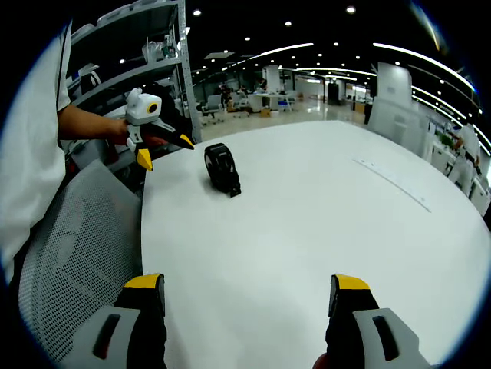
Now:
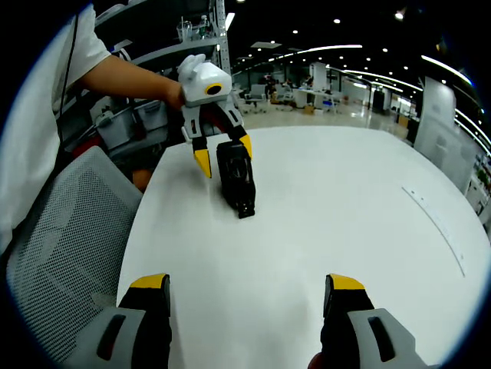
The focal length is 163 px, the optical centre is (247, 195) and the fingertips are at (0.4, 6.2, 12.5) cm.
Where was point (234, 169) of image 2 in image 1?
[223, 161]
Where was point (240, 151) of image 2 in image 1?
[224, 149]
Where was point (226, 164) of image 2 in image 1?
[216, 158]
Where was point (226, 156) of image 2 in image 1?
[214, 154]
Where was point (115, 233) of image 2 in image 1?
[125, 235]
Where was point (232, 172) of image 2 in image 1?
[222, 164]
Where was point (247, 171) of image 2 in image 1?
[231, 162]
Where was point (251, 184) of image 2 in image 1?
[234, 173]
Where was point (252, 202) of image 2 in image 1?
[238, 187]
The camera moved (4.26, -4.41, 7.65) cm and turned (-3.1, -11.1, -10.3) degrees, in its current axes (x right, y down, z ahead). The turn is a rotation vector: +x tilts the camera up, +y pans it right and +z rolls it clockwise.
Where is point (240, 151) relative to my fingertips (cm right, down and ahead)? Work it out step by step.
In image 1: (224, 149)
Lens distortion: small
Without the rotation = (224, 149) rotated by (3.1, 11.1, 10.3) degrees = (265, 139)
Parallax in x = 265 − 240 = 25 px
Pixels from centre = 265 − 247 = 18 px
Depth = (focal length × move right − pixels from centre × move ahead) / parallax = (163 × 4.26 − 18 × 7.65) / 25 = (694.38 − 137.7) / 25 = 556.68 / 25 = 22.3 cm
Right of the camera = (x − centre x) × depth / focal length = (240 − 247) × 22.3 / 163 = -1.0 cm
Down from the camera = (y − centre y) × depth / focal length = (151 − 195) × 22.3 / 163 = -6.0 cm
Offset = (right, down, depth) − fingertips = (-1.0, -6.0, 22.3) − (0.4, 6.2, 12.5) = (-1.4, -12.2, 9.8) cm
Between the fingers? no
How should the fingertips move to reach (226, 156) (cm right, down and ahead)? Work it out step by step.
In image 1: (214, 154)
Lens distortion: small
Without the rotation = (214, 154) rotated by (3.1, 11.1, 10.3) degrees = (254, 143)
Parallax in x = 254 − 226 = 28 px
Pixels from centre = 254 − 247 = 7 px
Depth = (focal length × move right − pixels from centre × move ahead) / parallax = (163 × 4.26 − 7 × 7.65) / 28 = (694.38 − 53.55) / 28 = 640.83 / 28 = 22.9 cm
Right of the camera = (x − centre x) × depth / focal length = (226 − 247) × 22.9 / 163 = -3.0 cm
Down from the camera = (y − centre y) × depth / focal length = (156 − 195) × 22.9 / 163 = -5.5 cm
Offset = (right, down, depth) − fingertips = (-3.0, -5.5, 22.9) − (0.4, 6.2, 12.5) = (-3.4, -11.7, 10.4) cm
Between the fingers? no
